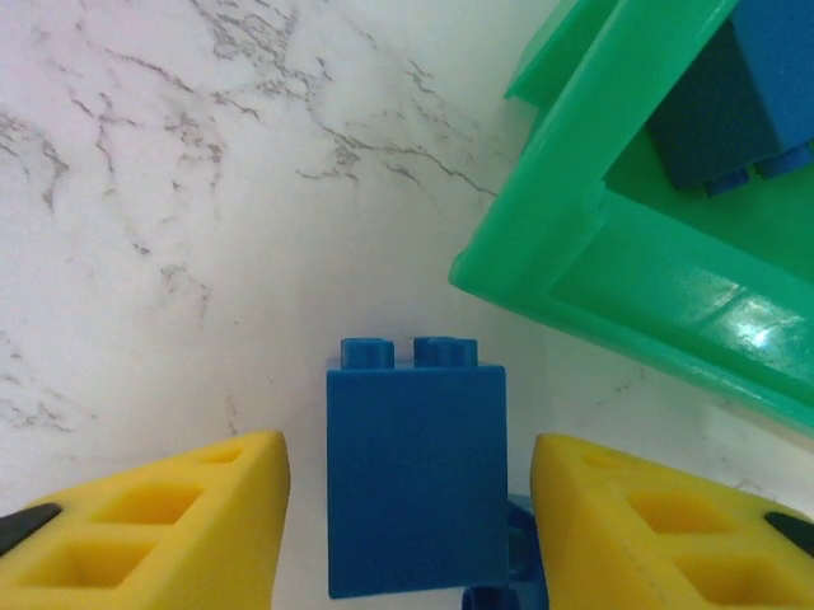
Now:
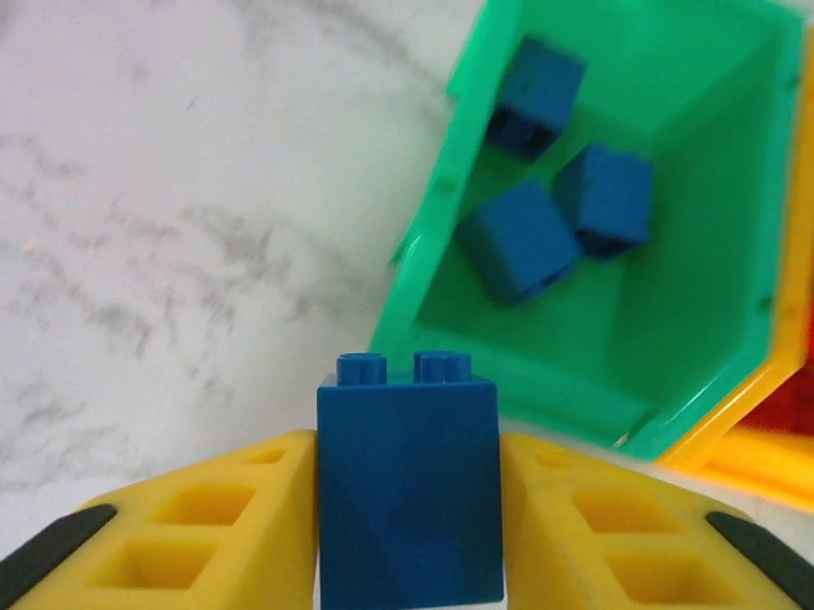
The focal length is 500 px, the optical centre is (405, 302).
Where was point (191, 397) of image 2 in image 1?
[139, 293]
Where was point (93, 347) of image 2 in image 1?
out of view
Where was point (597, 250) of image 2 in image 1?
out of view
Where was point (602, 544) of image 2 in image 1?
on the gripper
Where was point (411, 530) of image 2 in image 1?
moved
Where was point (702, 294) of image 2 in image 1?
out of view
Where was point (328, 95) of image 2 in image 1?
out of view
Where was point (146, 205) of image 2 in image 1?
out of view
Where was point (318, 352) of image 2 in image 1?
[368, 239]
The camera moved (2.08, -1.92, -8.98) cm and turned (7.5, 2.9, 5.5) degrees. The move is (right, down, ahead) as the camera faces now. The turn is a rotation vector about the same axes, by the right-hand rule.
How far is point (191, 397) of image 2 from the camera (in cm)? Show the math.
Match in image 1: (139, 293)
Lens distortion: small
Without the rotation = (139, 293) rotated by (-7.5, -2.9, -5.5) degrees = (106, 387)
Shift in x = 106 - 191 = -85 px
Pixels from centre = 106 - 405 = -299 px
Depth = (focal length · move right - pixels from centre · move ahead) / shift = (500 · 2.08 - (-299) · (-8.98)) / (-85) = (1040 - 2685.02) / (-85) = -1645.02 / (-85) = 19.4 cm
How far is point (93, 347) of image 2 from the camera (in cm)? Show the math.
Match in image 1: out of view, so can't triangulate
Depth by eye ≈ 19.1 cm
